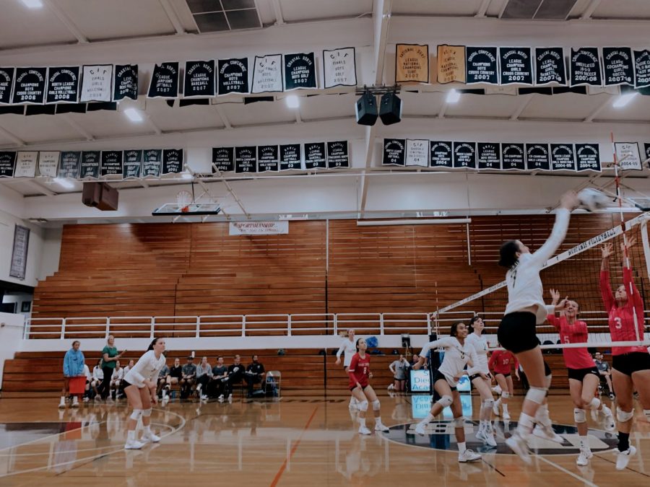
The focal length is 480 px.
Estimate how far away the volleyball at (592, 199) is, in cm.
440.2
